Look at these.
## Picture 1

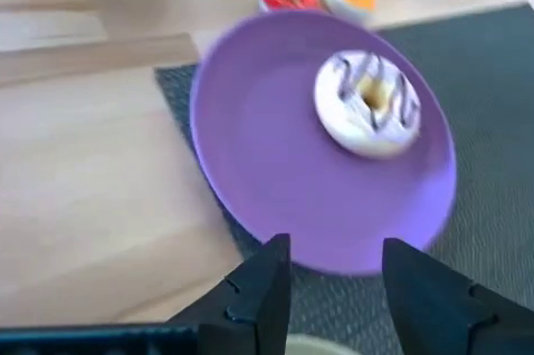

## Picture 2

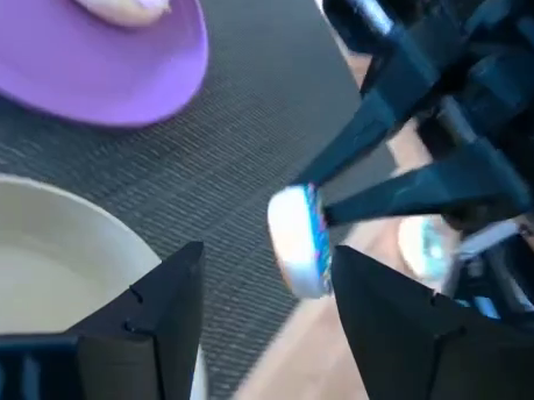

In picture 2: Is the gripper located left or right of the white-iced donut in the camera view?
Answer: right
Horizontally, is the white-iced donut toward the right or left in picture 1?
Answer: right
